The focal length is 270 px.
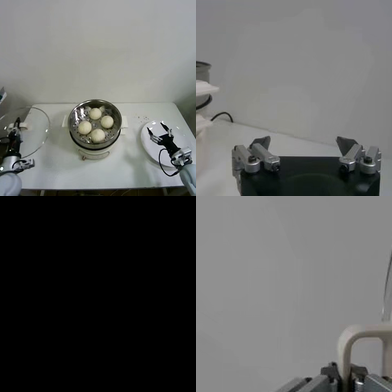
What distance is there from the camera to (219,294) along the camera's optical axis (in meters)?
0.670

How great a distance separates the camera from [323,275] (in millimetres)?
585

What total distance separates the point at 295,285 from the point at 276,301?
6.2 centimetres

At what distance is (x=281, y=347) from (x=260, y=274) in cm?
18.9

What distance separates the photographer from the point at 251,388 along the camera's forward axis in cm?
73.0

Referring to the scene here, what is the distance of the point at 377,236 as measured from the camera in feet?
1.743

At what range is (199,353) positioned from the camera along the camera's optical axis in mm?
740

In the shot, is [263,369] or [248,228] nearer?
[248,228]

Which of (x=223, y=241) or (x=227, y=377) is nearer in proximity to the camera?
(x=223, y=241)

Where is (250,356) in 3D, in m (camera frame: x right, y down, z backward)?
(-0.110, 0.160, -0.699)

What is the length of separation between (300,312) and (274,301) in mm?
66

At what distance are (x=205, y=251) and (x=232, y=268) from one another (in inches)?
2.87

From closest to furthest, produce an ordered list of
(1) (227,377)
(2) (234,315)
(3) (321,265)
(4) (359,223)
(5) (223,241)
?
(4) (359,223)
(3) (321,265)
(5) (223,241)
(2) (234,315)
(1) (227,377)

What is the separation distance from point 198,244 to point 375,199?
0.404 metres

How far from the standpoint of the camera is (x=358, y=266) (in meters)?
0.559

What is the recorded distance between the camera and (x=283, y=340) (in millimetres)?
660

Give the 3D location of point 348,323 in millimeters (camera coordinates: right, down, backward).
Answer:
(127, 68, -602)

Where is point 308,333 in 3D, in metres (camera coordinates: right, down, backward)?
(0.035, 0.096, -0.636)

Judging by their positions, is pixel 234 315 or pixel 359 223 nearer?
pixel 359 223

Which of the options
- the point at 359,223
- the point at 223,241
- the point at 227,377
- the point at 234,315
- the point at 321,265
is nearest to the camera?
the point at 359,223

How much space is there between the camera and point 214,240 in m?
0.630

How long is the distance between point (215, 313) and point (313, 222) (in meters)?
0.335

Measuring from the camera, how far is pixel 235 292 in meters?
0.656
